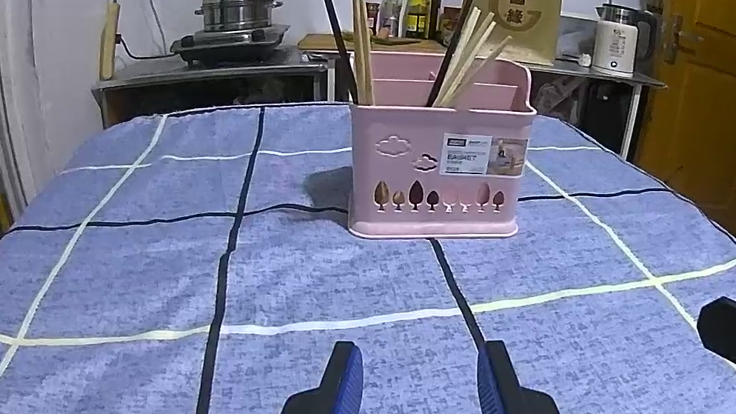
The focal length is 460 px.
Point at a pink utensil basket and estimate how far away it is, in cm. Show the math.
Position in the image: (430, 171)
Opposite edges: (352, 144), (526, 147)
Size in pixels = √((526 − 352)² + (147 − 144)²) = 174 px
True size ≈ 13.9 cm
Distance = focal length × true size ÷ size in pixels = 460 × 13.9 ÷ 174 = 36.7 cm
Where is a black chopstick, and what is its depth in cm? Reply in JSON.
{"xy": [447, 61], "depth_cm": 35.6}
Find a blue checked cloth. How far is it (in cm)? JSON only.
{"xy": [64, 365], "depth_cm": 20.9}
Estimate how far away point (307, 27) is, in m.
1.544
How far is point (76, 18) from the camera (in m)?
0.879
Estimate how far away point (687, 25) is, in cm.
132.3
